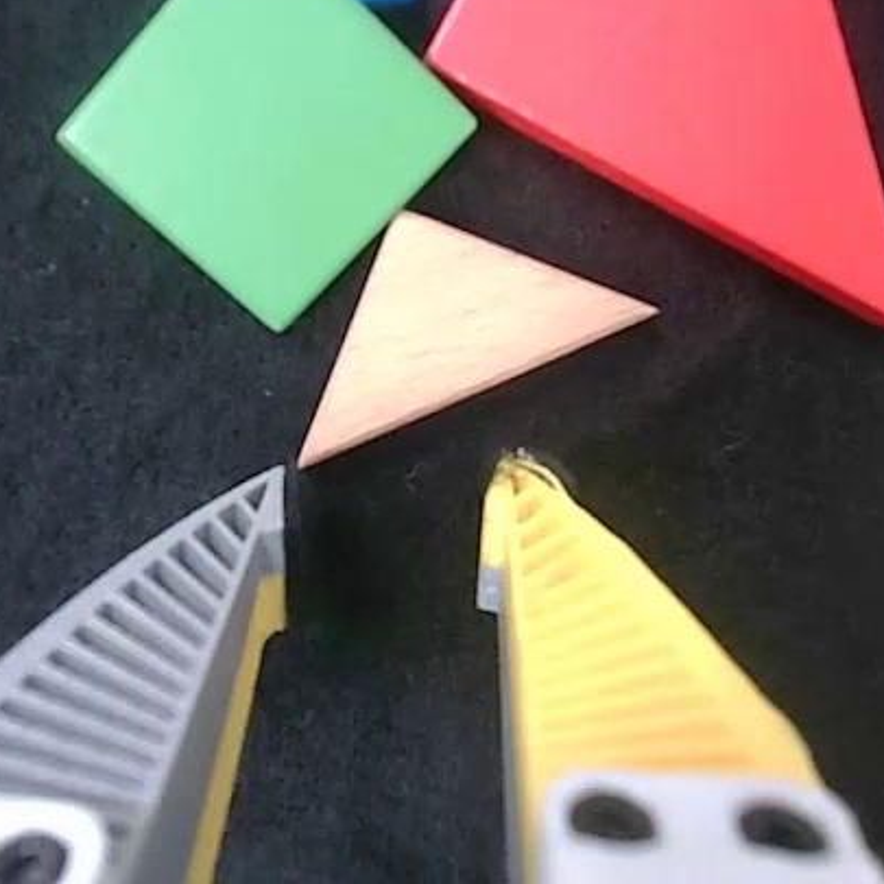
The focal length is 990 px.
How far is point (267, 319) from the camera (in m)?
0.121
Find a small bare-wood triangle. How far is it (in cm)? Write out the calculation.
Position in the image: (448, 350)
Edges: (402, 212), (479, 391)
Apparent span = √((479 − 402)² + (391 − 212)²) = 195 px
Real span ≈ 2.4 cm
Distance from the camera = focal length × real span ÷ apparent span = 990 × 2.4 ÷ 195 = 12.2 cm
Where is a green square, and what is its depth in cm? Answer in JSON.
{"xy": [267, 142], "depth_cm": 11.6}
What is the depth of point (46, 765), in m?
0.081
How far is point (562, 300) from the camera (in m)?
0.121
